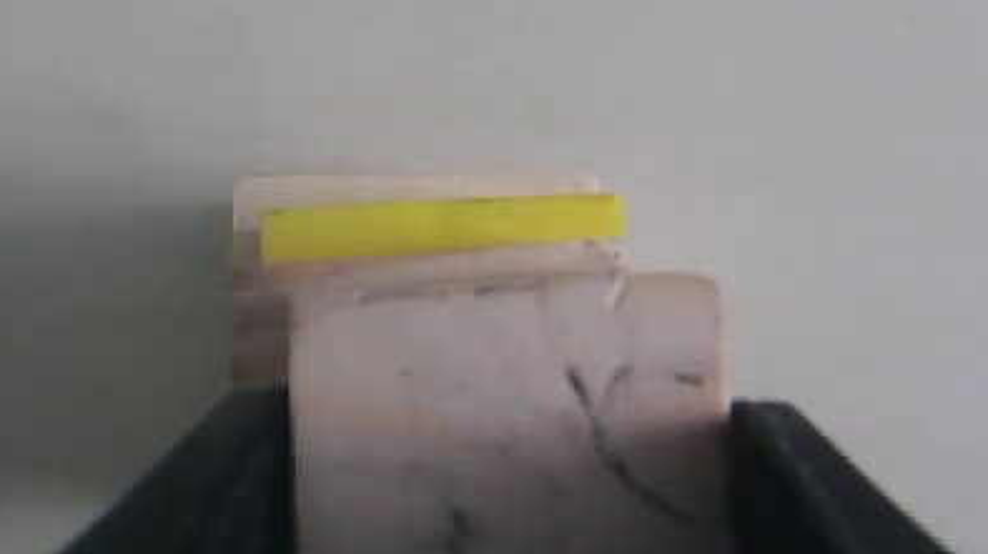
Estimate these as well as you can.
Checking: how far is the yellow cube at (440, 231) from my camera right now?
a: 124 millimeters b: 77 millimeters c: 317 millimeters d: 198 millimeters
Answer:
d
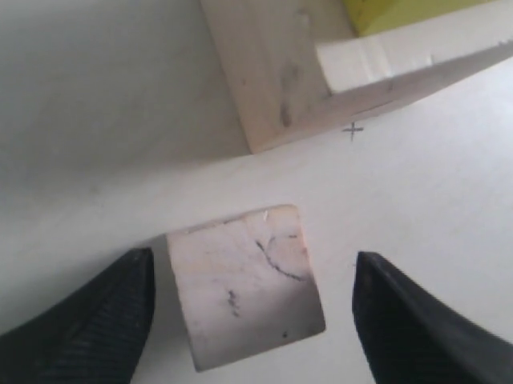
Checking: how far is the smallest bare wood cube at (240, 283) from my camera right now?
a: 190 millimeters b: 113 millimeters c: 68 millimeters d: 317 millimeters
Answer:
b
